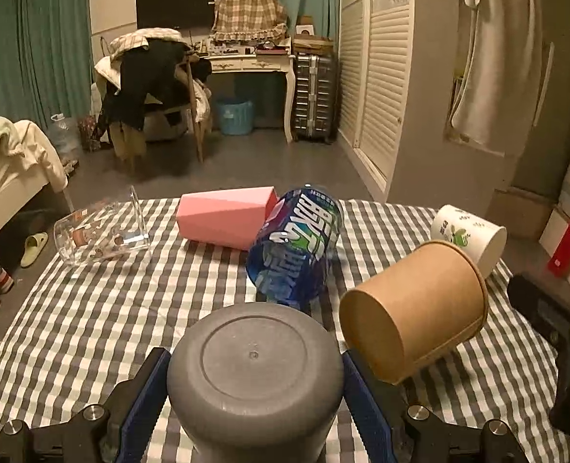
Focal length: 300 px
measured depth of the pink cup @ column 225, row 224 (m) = 0.28
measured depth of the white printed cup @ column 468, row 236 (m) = 0.28
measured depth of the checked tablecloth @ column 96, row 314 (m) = 0.22
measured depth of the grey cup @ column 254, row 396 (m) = 0.08
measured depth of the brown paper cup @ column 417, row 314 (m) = 0.16
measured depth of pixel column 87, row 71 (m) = 2.19
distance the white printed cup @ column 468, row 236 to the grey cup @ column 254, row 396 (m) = 0.29
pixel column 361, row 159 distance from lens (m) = 1.77
